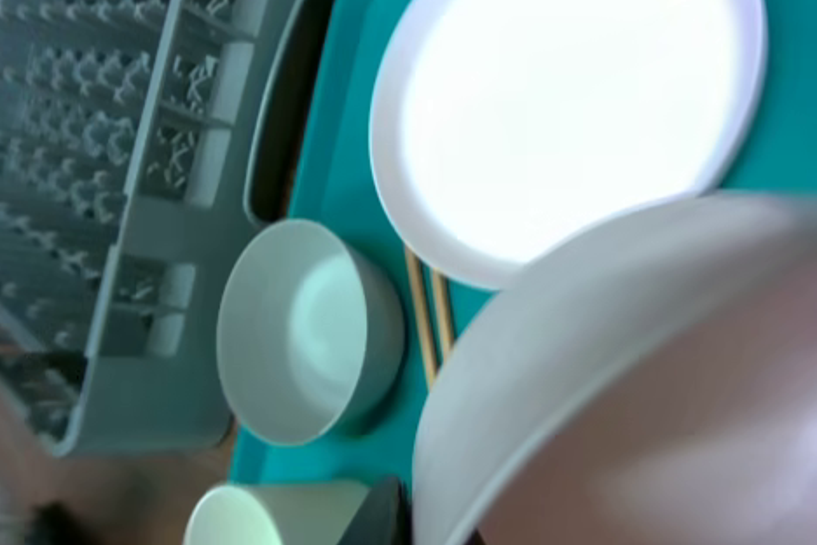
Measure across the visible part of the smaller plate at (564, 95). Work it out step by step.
Real size ≈ 17.9 cm
Edges: (370, 138), (741, 138)
Apparent size = 741 - 370 = 371 px
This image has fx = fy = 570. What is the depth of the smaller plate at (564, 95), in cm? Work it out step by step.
Distance from the camera = focal length * real size / apparent size = 570 * 17.9 / 371 = 27.5 cm
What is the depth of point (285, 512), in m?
0.25
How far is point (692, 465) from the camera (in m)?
0.13
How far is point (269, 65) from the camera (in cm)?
34.4
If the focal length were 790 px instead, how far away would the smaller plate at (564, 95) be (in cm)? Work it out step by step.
Distance from the camera = focal length * real size / apparent size = 790 * 17.9 / 371 = 38.1 cm
